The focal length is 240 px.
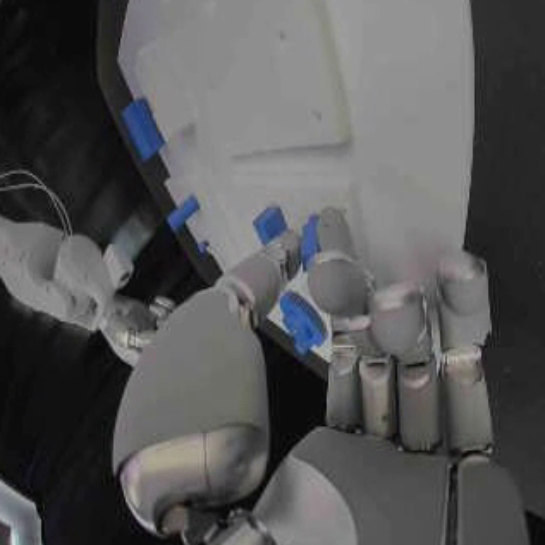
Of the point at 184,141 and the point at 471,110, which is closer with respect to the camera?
the point at 471,110

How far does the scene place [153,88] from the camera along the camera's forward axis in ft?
0.686

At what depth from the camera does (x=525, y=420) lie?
3.35 inches

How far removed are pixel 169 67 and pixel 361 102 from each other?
17.5cm

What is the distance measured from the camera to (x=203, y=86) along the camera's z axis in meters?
0.147

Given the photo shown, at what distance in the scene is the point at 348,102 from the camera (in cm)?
8.9

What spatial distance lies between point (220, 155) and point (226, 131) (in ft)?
0.106

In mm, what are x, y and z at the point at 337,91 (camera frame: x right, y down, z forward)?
(24, -62, 86)

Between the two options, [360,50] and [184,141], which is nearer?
[360,50]

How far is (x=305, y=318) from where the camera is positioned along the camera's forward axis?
21.9 centimetres

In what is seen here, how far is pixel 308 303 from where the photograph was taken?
22.1cm

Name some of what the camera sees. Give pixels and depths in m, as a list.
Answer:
- task board (375, 38): 0.065 m

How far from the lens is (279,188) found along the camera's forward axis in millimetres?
143

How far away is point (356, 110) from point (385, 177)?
2.8cm

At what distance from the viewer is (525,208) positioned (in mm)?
50

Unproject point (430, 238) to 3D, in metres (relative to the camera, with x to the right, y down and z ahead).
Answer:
(0.073, -0.014, 0.093)

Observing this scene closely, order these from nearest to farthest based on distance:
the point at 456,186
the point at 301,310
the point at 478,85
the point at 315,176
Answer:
the point at 478,85, the point at 456,186, the point at 315,176, the point at 301,310

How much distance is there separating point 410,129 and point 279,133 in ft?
0.222
